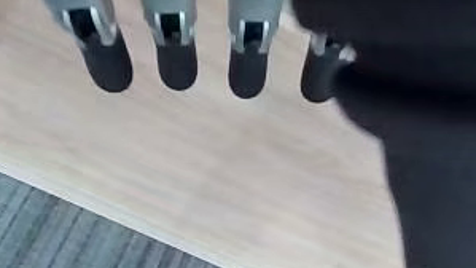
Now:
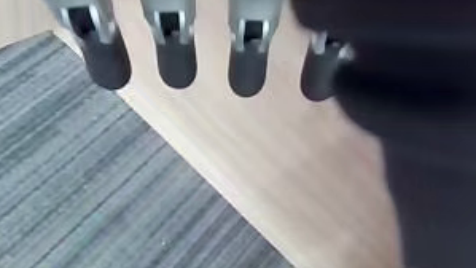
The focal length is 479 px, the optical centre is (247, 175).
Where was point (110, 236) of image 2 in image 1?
out of view
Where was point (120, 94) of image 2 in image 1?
[19, 177]
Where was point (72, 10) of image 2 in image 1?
on the gripper
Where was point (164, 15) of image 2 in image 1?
on the gripper
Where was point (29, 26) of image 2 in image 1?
out of view
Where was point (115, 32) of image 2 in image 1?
on the gripper
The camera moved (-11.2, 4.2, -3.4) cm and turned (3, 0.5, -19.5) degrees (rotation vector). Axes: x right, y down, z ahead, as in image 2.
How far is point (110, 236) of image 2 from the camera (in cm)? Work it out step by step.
In image 1: out of view, so can't triangulate
Depth ≈ 57.1 cm
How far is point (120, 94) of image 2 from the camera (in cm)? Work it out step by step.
In image 1: (19, 177)
Lens distortion: small
Without the rotation = (19, 177) rotated by (-3, -0.5, 19.5) degrees = (23, 125)
Parallax in x = 23 - 120 = -97 px
Pixels from centre = 23 - 247 = -224 px
Depth = (focal length · move right - pixels from centre · move ahead) / parallax = (479 · (-11.2) - (-224) · (-3.4)) / (-97) = (-5364.8 - 761.6) / (-97) = -6126.4 / (-97) = 63.2 cm
